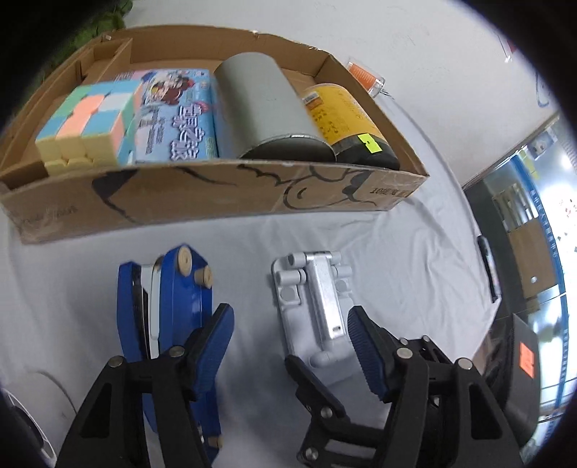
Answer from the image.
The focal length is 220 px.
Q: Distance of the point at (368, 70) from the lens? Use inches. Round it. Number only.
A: 15
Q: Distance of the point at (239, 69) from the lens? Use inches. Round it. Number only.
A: 6
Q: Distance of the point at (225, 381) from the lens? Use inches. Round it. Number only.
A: 5
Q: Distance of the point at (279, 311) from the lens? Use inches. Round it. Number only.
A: 7
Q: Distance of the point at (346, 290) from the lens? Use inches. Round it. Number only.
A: 7
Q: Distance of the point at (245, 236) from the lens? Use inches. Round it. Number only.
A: 7
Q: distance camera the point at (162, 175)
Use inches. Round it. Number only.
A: 4
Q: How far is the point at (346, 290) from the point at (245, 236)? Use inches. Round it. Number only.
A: 4
